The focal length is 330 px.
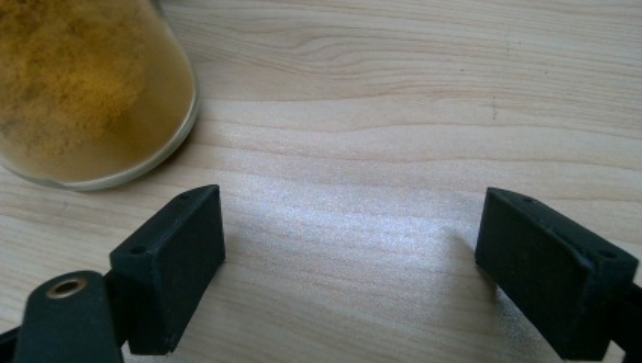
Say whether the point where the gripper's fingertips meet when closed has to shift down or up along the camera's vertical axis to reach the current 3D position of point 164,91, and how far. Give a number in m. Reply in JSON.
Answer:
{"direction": "up", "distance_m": 0.042}

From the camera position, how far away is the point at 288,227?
13.3 cm

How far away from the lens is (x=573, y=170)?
14.0cm

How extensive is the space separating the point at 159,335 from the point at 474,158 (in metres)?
0.134

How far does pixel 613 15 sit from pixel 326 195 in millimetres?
198

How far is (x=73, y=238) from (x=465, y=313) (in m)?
0.157

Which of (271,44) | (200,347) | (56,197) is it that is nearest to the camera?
(200,347)

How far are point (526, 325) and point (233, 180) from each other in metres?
0.124

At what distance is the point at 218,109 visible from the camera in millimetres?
161

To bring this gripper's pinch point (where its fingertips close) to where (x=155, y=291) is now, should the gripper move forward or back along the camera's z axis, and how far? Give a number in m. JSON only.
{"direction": "back", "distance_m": 0.048}

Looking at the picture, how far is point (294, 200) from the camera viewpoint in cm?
13.9

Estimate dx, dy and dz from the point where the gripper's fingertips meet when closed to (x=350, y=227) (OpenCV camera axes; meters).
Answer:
(0.003, 0.012, 0.020)

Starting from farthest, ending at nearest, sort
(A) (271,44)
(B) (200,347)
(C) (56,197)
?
(A) (271,44) → (C) (56,197) → (B) (200,347)

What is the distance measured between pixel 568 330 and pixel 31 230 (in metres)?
0.187

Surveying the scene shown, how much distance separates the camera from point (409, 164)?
5.69 inches

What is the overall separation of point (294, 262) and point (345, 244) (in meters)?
0.021

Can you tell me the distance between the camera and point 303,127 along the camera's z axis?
0.155 m

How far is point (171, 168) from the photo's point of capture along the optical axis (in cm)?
14.6

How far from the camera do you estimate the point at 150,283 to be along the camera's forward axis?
6.4 centimetres

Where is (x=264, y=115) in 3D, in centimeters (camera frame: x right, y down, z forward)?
(-2.7, -3.2, 15.9)

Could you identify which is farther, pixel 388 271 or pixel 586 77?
pixel 586 77

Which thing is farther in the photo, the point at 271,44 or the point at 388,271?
the point at 271,44

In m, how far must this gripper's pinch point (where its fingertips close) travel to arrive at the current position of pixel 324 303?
0.040

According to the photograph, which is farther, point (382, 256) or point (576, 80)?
point (576, 80)

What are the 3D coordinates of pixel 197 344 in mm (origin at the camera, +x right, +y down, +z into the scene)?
(-43, 57, 115)

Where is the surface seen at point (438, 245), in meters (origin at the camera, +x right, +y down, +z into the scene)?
(0.046, 0.025, 0.128)

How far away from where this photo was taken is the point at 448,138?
0.150m
